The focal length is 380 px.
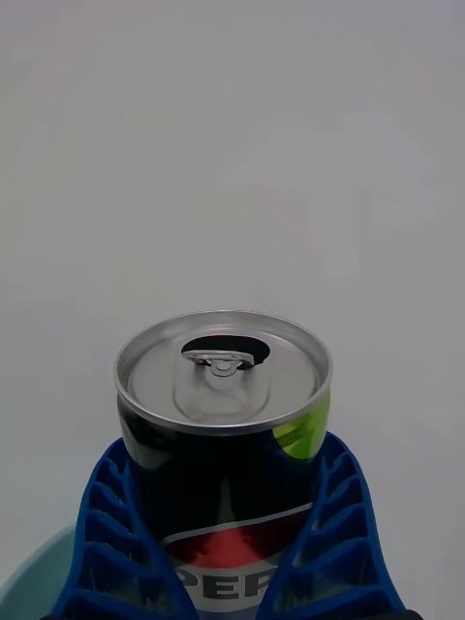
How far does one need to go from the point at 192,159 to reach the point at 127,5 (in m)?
0.092

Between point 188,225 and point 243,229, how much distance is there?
34 millimetres

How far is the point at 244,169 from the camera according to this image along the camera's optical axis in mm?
222

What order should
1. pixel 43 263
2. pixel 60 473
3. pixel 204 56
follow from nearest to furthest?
1. pixel 204 56
2. pixel 43 263
3. pixel 60 473

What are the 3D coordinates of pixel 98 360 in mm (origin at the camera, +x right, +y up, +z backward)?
(-92, -34, -263)

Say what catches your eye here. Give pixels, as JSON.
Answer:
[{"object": "aluminum can", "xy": [226, 455]}]

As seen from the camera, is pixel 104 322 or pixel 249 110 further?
pixel 104 322

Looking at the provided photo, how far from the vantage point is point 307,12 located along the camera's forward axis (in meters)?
0.211

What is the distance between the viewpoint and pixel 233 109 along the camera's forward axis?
0.217 m

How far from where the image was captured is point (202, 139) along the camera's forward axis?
0.726ft

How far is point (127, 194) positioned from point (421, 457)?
246 millimetres

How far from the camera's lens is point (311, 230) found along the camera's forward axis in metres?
0.223

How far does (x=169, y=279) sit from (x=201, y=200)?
0.053 m

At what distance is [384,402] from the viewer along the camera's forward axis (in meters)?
0.230

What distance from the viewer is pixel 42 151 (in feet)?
0.773

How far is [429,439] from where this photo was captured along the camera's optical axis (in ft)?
0.761

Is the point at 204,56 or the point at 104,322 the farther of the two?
the point at 104,322

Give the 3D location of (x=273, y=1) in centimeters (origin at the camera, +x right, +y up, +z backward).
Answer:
(2.4, 17.4, -21.1)
